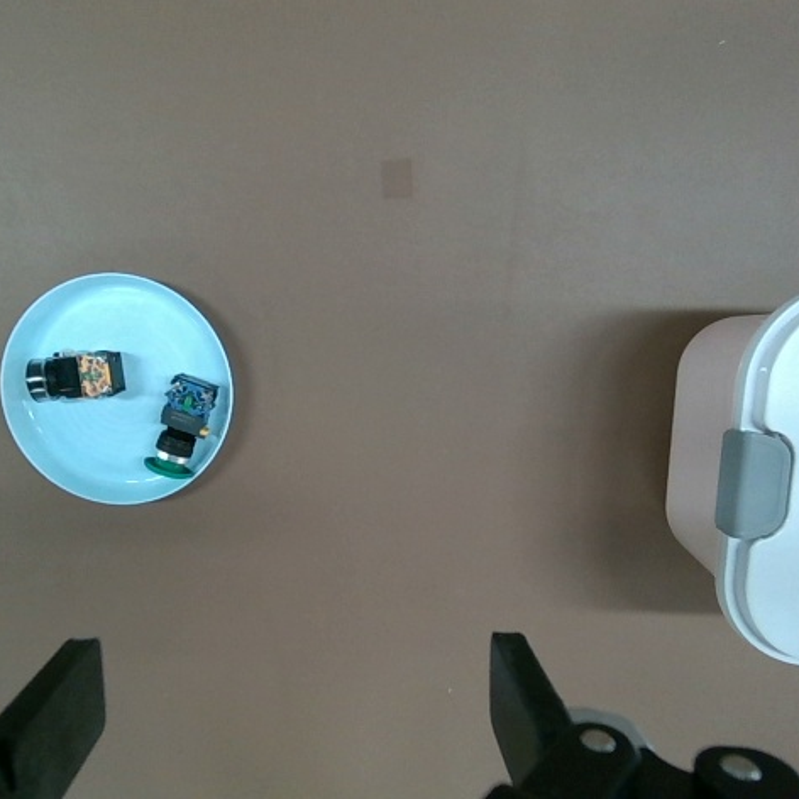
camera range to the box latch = 380 mm
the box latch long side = 65 mm
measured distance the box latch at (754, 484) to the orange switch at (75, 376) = 469 mm
